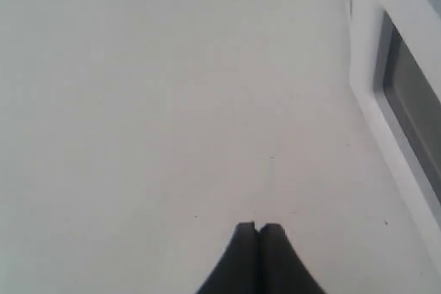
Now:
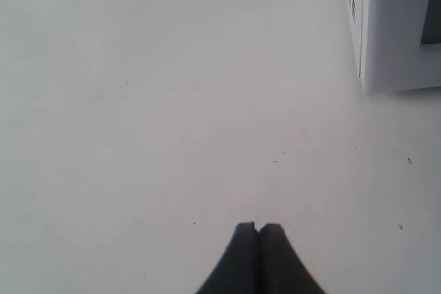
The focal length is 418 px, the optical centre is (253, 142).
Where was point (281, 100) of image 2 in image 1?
[278, 93]
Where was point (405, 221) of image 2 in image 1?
[392, 215]
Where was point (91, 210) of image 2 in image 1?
[102, 202]
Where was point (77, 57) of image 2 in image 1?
[75, 43]
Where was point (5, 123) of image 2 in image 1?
[11, 113]
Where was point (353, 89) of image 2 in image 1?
[347, 82]
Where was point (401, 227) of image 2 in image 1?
[388, 222]
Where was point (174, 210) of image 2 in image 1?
[179, 203]
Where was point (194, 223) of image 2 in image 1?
[199, 216]
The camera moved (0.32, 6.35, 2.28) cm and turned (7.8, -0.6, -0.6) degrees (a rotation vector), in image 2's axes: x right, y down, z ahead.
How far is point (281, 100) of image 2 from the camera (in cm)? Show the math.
Same point in image 1: (278, 93)
Lens distortion: small
Without the rotation = (278, 93) rotated by (-7.8, 0.6, 0.6) degrees = (282, 150)
Shift in y = 150 − 100 = 50 px
Pixels from centre = 150 − 142 = 8 px
Depth = (focal length × move down − pixels from centre × move ahead) / shift = (418 × 6.35 − 8 × 2.28) / 50 = (2654.3 − 18.24) / 50 = 2636.06 / 50 = 52.7 cm
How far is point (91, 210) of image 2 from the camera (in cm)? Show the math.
Same point in image 1: (102, 202)
Lens distortion: small
Without the rotation = (102, 202) rotated by (-7.8, 0.6, 0.6) degrees = (102, 260)
Shift in y = 260 − 210 = 50 px
Pixels from centre = 260 − 142 = 118 px
Depth = (focal length × move down − pixels from centre × move ahead) / shift = (418 × 6.35 − 118 × 2.28) / 50 = (2654.3 − 269.04) / 50 = 2385.26 / 50 = 47.7 cm
